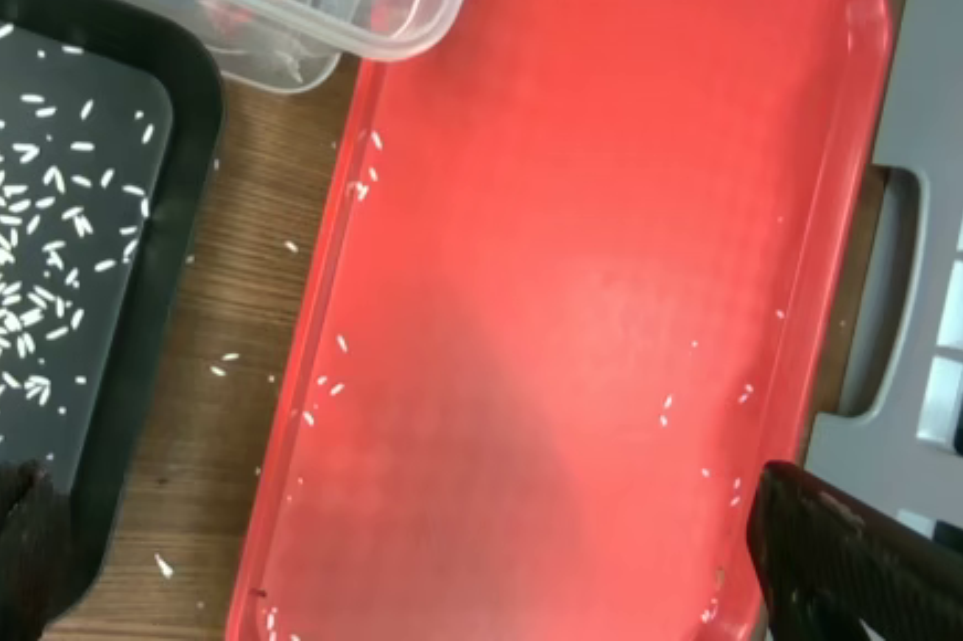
Operator: Would a 30 cm advance of the TCP along its approach vector fall short of the tray near (599, 169)? True or false?
Robot: False.
Operator: Checking alignment with the tray near (599, 169): does the arm go left or right?
Robot: right
